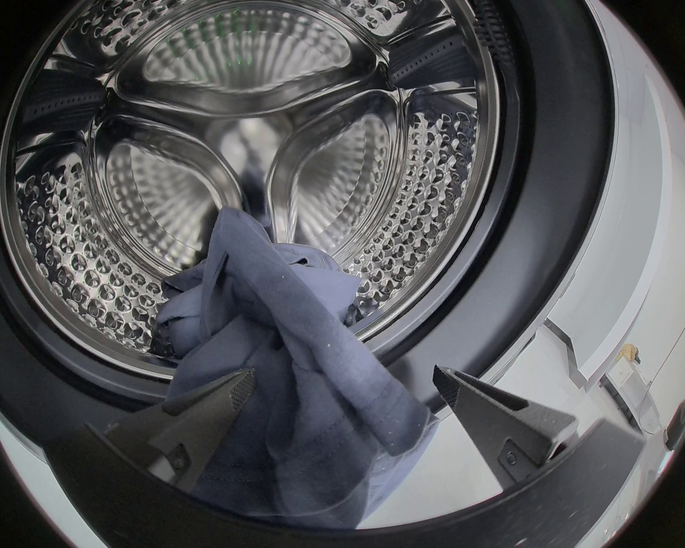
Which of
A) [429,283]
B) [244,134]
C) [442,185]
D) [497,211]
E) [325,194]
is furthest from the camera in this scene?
[325,194]

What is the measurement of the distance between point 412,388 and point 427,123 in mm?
332

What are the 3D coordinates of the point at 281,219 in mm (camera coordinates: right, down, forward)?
(-94, -85, 275)

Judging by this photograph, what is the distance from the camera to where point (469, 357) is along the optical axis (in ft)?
0.323

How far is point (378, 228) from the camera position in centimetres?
34.6

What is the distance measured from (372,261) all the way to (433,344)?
0.746 feet

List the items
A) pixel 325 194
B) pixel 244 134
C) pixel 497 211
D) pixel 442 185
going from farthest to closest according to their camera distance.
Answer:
pixel 325 194 > pixel 442 185 > pixel 244 134 > pixel 497 211

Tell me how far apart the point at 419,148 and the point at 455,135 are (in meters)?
0.070

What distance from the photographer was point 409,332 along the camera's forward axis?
138mm

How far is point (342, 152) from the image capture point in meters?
0.273

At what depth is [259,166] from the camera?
221 millimetres

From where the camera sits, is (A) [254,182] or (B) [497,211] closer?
(B) [497,211]

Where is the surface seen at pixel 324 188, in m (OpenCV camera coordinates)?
(-0.029, -0.139, 0.292)

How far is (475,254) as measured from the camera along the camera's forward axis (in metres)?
0.117

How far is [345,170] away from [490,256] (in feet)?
0.880

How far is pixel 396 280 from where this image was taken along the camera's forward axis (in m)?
0.283

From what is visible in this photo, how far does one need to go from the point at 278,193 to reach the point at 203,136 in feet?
0.435

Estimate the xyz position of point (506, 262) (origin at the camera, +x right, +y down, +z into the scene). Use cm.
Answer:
(10.4, -0.7, 9.6)

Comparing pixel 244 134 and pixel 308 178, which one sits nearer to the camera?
pixel 244 134

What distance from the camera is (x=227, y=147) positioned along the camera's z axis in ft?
0.632

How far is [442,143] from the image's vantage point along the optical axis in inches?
8.45

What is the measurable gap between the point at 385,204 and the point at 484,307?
11.06 inches

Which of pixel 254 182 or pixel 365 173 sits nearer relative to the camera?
pixel 254 182
